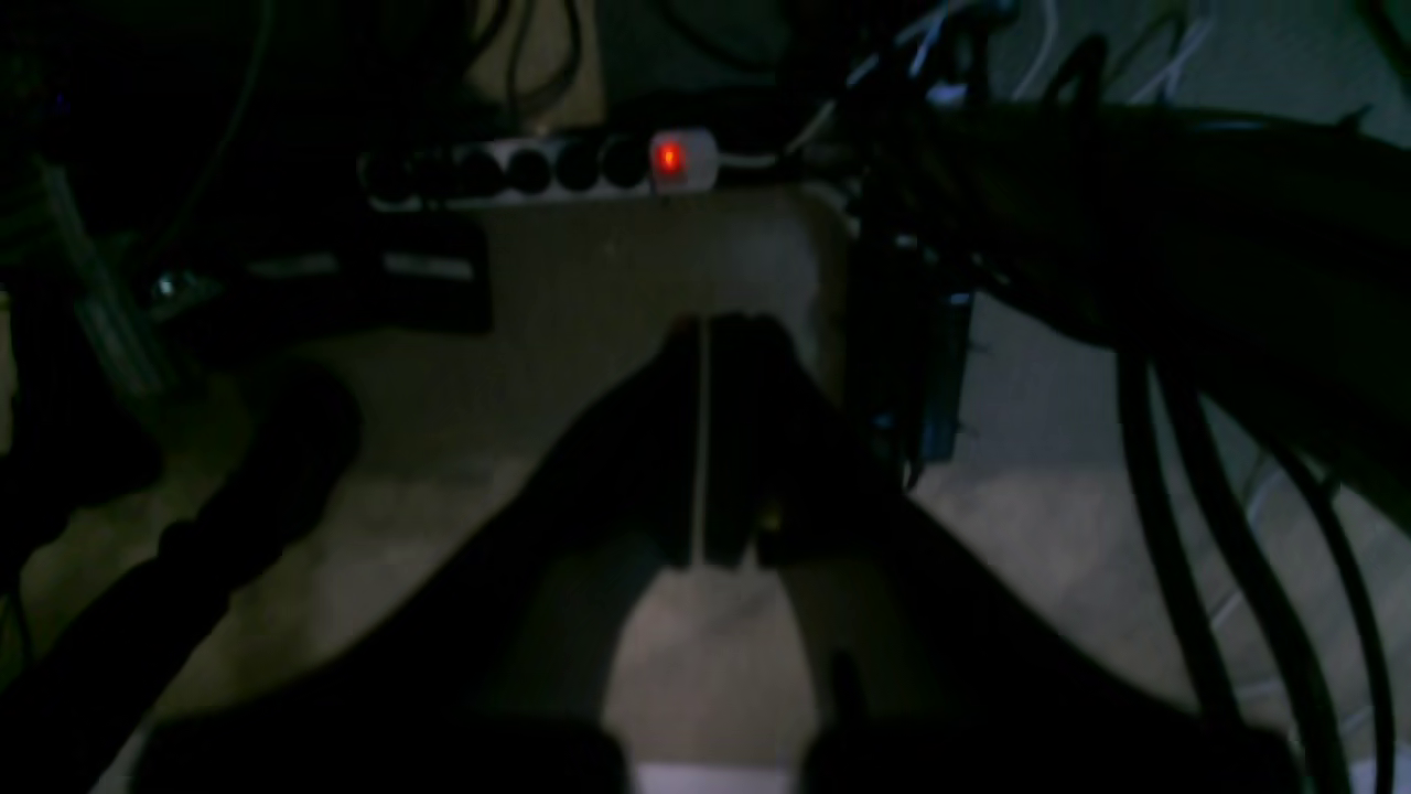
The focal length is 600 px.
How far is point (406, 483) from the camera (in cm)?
81.4
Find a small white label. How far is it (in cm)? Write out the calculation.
Position in the image: (423, 266)
Opposite edges: (383, 261), (473, 270)
Size in the image = √((473 − 383)² + (270 − 261)²) = 90 px
Real size ≈ 9.5 cm
Distance from the camera = focal length × real size / size in the image = 600 × 9.5 / 90 = 63.3 cm
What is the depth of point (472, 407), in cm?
76.0
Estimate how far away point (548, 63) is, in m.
0.56
